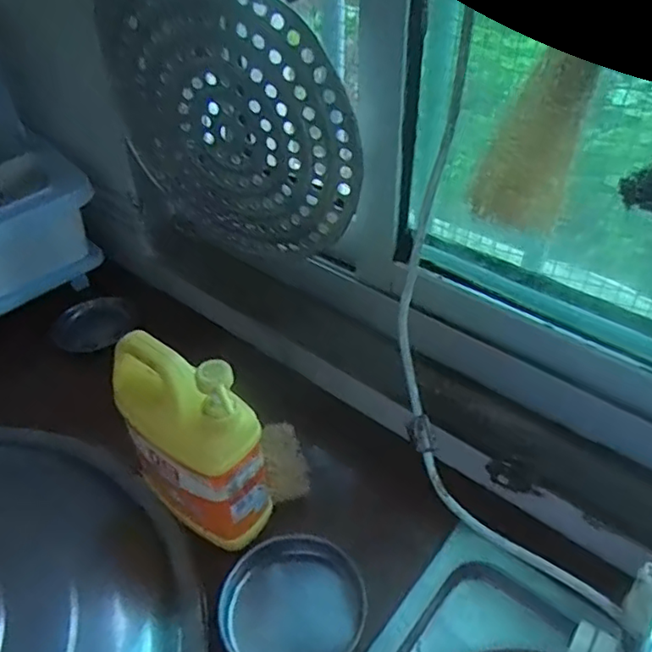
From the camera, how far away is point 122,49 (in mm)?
616

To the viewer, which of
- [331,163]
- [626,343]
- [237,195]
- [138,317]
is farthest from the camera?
[138,317]

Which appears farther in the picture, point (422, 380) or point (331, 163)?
point (422, 380)

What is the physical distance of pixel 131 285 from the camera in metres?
0.91

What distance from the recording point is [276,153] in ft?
1.96

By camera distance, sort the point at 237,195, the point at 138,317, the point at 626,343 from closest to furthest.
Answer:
the point at 626,343 → the point at 237,195 → the point at 138,317

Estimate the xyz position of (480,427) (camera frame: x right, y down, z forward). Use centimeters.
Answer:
(16.5, 10.7, 66.1)

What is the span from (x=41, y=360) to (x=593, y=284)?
791 mm

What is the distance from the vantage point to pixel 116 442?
1172 millimetres

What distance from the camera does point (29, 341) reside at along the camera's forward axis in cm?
91.6

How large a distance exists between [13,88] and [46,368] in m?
0.42

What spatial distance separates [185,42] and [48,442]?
0.50m

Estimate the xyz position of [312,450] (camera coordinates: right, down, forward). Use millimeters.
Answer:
(-14, 135, 673)

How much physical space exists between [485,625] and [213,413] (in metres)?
0.34

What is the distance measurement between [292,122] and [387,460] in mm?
360

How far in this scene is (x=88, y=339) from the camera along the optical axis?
0.87 meters

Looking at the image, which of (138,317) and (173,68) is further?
(138,317)

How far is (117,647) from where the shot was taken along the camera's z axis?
0.56 m

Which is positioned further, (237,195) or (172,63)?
(237,195)

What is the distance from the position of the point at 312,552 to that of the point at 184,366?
232 millimetres

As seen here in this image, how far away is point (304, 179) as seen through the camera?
600 mm

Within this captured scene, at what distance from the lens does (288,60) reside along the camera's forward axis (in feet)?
1.72

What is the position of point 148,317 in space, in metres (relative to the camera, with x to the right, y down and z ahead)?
(-0.260, -0.014, 0.908)
